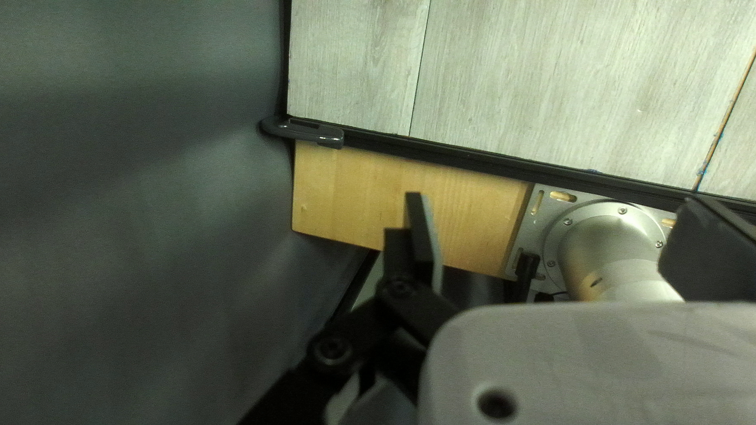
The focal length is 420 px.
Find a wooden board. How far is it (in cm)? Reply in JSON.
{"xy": [352, 182], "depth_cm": 54.6}
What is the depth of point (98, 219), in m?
0.323
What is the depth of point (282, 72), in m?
0.518
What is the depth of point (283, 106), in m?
0.534
